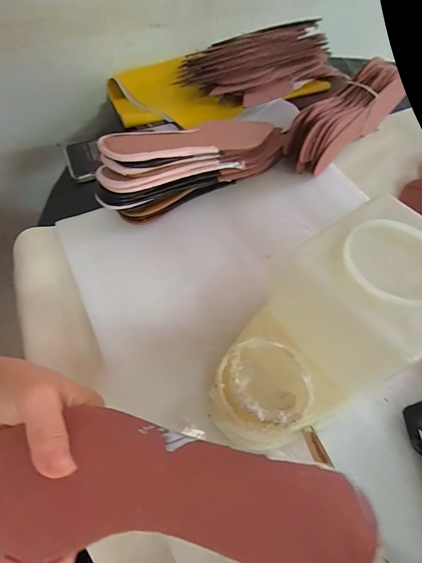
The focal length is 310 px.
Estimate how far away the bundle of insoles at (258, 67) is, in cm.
51.3
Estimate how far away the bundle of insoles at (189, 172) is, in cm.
36.5
